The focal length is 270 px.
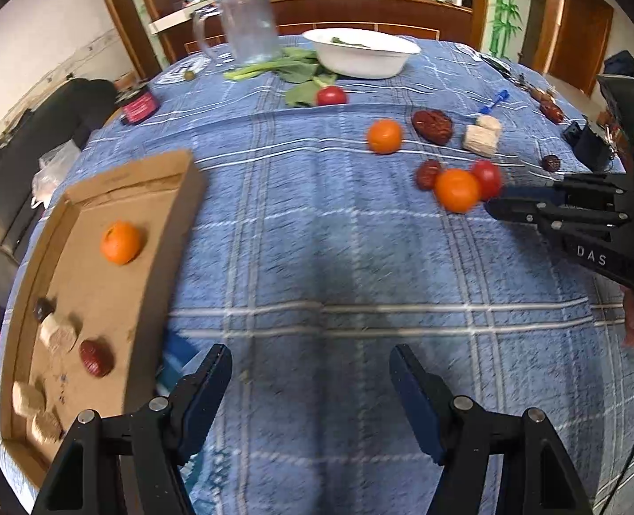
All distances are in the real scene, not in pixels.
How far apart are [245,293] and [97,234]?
0.19 m

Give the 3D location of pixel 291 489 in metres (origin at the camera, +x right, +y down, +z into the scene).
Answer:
(-0.013, 0.122, 0.105)

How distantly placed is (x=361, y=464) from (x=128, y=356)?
0.453ft

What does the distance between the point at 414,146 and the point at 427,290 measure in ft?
0.46

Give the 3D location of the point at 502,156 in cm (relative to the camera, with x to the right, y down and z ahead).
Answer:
(18.6, -10.5, 21.5)

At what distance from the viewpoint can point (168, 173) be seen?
8.09 inches

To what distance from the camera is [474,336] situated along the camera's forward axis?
14.0cm

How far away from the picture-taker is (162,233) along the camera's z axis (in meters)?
0.15

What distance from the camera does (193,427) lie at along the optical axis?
0.210 feet

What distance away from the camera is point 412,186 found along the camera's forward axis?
7.86 inches

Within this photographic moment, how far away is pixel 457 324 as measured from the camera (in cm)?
14.5

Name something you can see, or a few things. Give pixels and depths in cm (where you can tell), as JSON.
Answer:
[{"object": "cardboard tray", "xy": [171, 225], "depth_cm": 16.5}, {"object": "white bowl", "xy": [359, 57], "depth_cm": 25.6}, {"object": "clear jug", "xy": [248, 21]}, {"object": "blue checked tablecloth", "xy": [313, 243], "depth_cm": 18.0}]

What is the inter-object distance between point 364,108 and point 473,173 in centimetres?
13.1

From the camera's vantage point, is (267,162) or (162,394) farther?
(267,162)

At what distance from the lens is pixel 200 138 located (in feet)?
0.85

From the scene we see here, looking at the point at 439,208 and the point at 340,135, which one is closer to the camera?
the point at 439,208

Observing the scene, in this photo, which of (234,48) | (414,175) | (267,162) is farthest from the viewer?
(234,48)

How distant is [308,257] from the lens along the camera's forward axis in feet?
0.57
